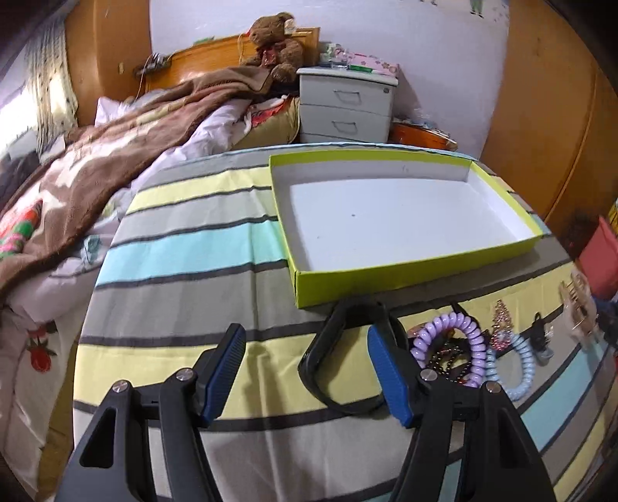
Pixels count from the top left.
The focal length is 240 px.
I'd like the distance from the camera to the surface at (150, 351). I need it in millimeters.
121 mm
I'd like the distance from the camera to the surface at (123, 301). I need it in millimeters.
143 mm
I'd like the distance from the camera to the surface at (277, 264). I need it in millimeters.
169 mm
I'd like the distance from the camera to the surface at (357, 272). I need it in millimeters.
126 mm
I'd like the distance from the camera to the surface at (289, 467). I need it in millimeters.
87 mm
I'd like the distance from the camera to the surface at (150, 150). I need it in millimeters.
474 mm
